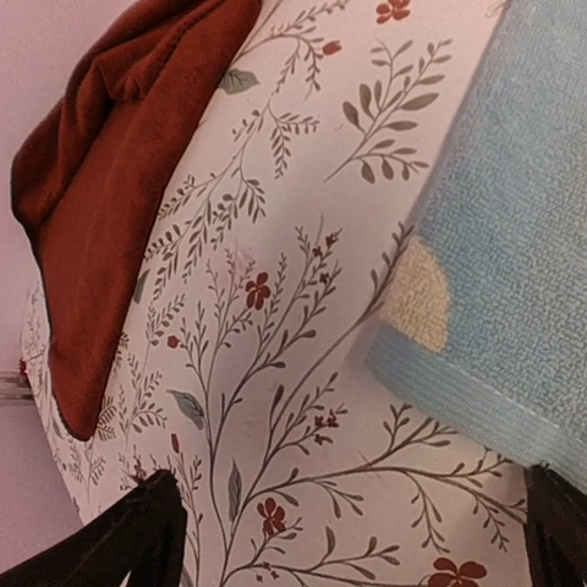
Query: you're the gripper. is the light blue towel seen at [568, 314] less than 3 cm from your fingertips?
Result: nope
